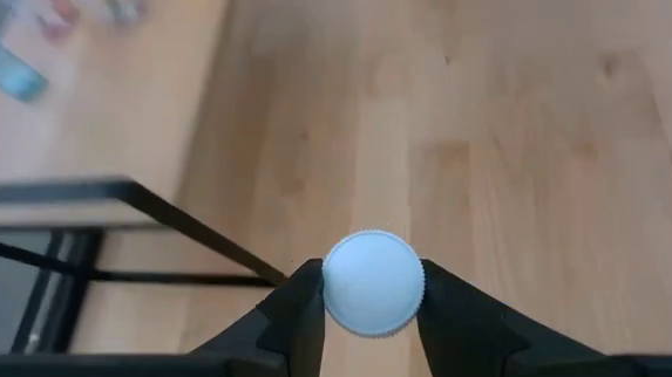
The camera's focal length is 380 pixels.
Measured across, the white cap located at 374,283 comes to 24 millimeters.
